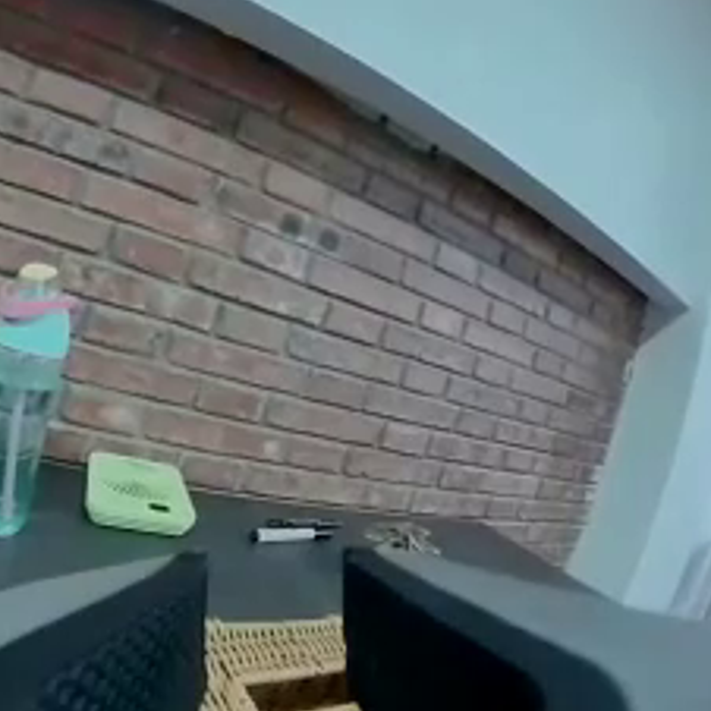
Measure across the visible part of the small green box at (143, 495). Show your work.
True size ≈ 13.8 cm
Edge pixels: (85, 486), (194, 503)
Apparent size = sqrt((194 - 85)^2 + (503 - 486)^2) = 110 px
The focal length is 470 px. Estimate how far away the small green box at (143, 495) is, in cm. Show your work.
Distance = focal length * true size / apparent size = 470 * 13.8 / 110 = 59.0 cm
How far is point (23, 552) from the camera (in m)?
0.41
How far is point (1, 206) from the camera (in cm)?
57.3
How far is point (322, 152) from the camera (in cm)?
75.4
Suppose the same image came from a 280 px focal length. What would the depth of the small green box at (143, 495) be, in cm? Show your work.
Distance = focal length * true size / apparent size = 280 * 13.8 / 110 = 35.1 cm
